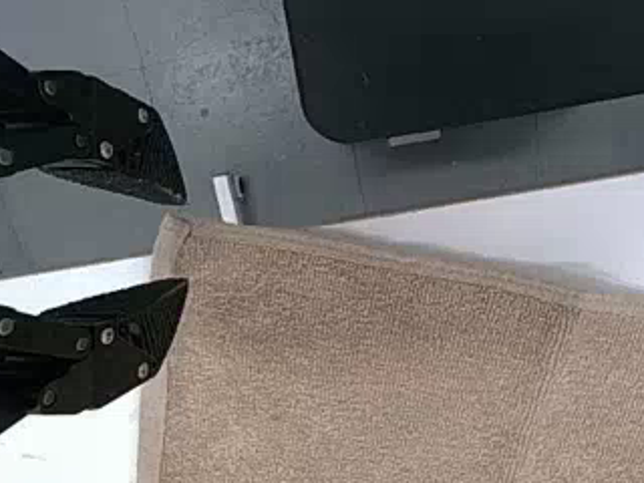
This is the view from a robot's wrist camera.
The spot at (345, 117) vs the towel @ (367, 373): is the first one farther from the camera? Yes.
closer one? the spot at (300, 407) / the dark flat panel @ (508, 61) The spot at (300, 407).
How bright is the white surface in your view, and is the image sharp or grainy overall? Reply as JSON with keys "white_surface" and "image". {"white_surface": "very bright, nearly washed out", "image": "somewhat grainy"}
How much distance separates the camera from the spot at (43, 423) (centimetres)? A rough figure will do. About 24 centimeters.
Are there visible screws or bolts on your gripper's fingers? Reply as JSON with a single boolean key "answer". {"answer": true}
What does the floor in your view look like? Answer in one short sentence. The floor is grey and looks smooth, with thin seam lines and a few specks.
